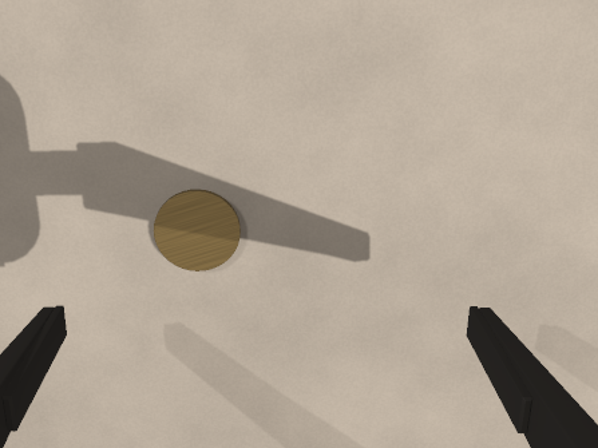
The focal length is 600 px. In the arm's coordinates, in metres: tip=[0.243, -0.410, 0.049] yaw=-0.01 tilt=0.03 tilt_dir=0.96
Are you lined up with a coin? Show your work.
Coin: at (197, 230)
Going straight down, the gripper lands at: (264, 273)
Offset right in the picture: about -0.020 m
Offset up in the picture: about 0.015 m
Picture right, in the arm's axes = (cos(yaw), sin(yaw)) = (cos(-0.01), sin(-0.01)) = (1.000, -0.010)
Picture up, in the arm's axes = (-sin(yaw), cos(yaw)) = (0.010, 1.000)
Move = offset right * picture right + offset up * picture up = -0.020 * (1.000, -0.010) + 0.015 * (0.010, 1.000) = (-0.020, 0.015) m
Goal = tip + move = (0.243, -0.410) + (-0.020, 0.015) = (0.223, -0.395) m
Length of the move = sqrt((-0.020)^2 + 0.015^2) = 0.025 m
Lined up (within 0.02 m)? 0.025 >= 0.02, so no
